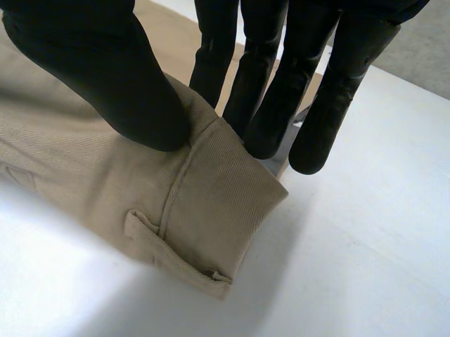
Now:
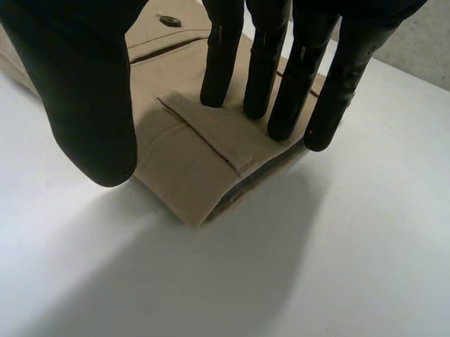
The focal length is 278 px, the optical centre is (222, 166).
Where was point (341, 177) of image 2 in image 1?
[363, 231]
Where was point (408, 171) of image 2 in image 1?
[425, 217]
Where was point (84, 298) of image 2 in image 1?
out of view
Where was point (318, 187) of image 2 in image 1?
[343, 244]
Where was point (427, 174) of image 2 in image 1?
[443, 218]
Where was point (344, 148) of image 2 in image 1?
[364, 195]
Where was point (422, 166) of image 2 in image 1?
[438, 210]
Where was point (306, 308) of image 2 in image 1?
out of view
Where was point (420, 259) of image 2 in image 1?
[439, 316]
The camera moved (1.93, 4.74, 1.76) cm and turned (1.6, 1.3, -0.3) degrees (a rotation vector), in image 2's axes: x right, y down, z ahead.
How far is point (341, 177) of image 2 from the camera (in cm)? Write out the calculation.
In image 1: (363, 231)
Lens distortion: small
Without the rotation = (363, 231) rotated by (-1.6, -1.3, 0.3) degrees = (356, 239)
Shift in y = 239 − 177 = 62 px
Pixels from centre = 239 − 166 = 73 px
Depth = (focal length × move down − pixels from centre × move ahead) / shift = (278 × 4.74 − 73 × 1.76) / 62 = (1317.72 − 128.48) / 62 = 1189.24 / 62 = 19.2 cm
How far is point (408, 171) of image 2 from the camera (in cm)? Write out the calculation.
In image 1: (425, 217)
Lens distortion: small
Without the rotation = (425, 217) rotated by (-1.6, -1.3, 0.3) degrees = (416, 225)
Shift in y = 225 − 171 = 54 px
Pixels from centre = 225 − 166 = 59 px
Depth = (focal length × move down − pixels from centre × move ahead) / shift = (278 × 4.74 − 59 × 1.76) / 54 = (1317.72 − 103.84) / 54 = 1213.88 / 54 = 22.5 cm
